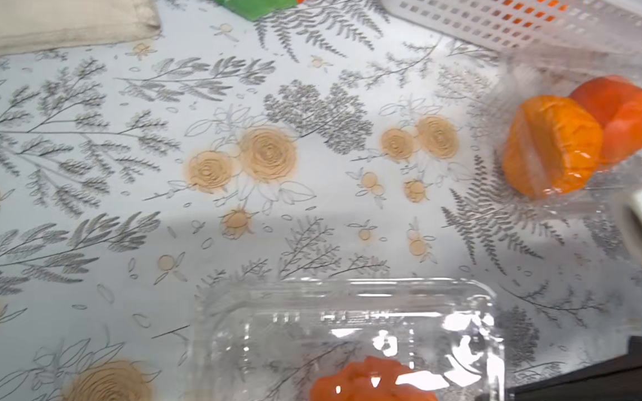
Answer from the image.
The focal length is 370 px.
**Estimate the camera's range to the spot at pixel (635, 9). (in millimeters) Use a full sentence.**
Looking through the camera, the spot at pixel (635, 9) is about 282 millimeters away.

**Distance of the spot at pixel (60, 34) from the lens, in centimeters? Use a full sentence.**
Seen from the camera, the spot at pixel (60, 34) lies at a depth of 26.9 centimeters.

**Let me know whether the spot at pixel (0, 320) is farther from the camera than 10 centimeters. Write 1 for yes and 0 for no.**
1

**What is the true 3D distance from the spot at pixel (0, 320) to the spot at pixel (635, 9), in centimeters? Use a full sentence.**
From the spot at pixel (0, 320) to the spot at pixel (635, 9) it is 45.4 centimeters.

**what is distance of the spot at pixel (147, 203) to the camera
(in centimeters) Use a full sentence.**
The range from the camera to the spot at pixel (147, 203) is 24.5 centimeters.

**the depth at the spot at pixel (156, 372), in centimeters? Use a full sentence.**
The camera is separated from the spot at pixel (156, 372) by 20.9 centimeters.

